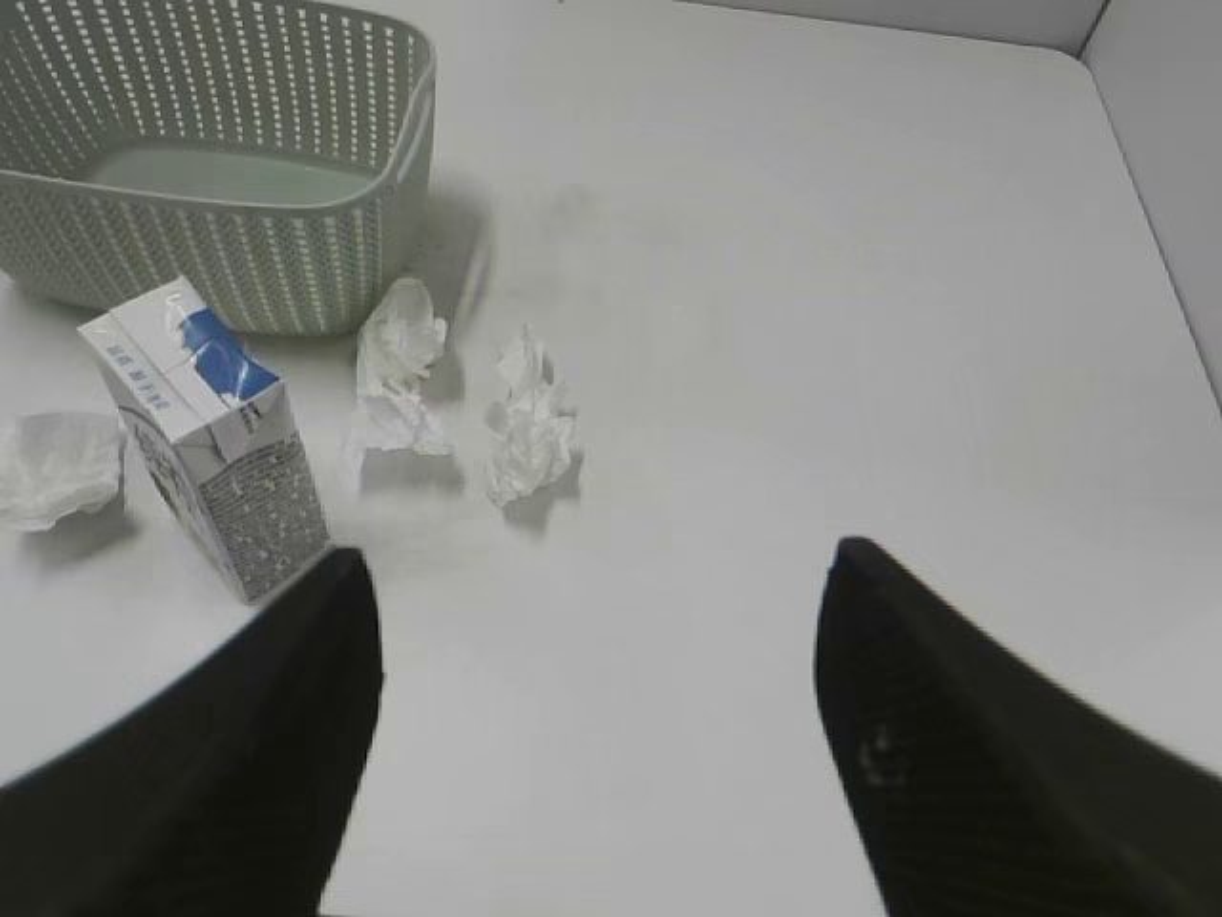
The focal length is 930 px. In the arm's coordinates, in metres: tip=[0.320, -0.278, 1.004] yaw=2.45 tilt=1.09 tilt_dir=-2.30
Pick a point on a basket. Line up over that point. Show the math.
Basket: at (359, 260)
Going straight down, the gripper lands: below the picture
Gap right in the picture: about -0.085 m
Gap up in the picture: about 0.240 m
Picture right, in the arm's axes = (cos(yaw), sin(yaw)) = (cos(2.45), sin(2.45)) = (-0.770, 0.638)
Picture up, in the arm's axes = (-sin(yaw), cos(yaw)) = (-0.638, -0.770)
Move = gap right * picture right + gap up * picture up = -0.085 * (-0.770, 0.638) + 0.240 * (-0.638, -0.770) = (-0.088, -0.239) m
Target = tip + move = (0.320, -0.278) + (-0.088, -0.239) = (0.232, -0.517) m
Distance to move = sqrt((-0.088)^2 + (-0.239)^2) = 0.255 m
Already lined up (within 0.02 m)? 0.255 >= 0.02, so no
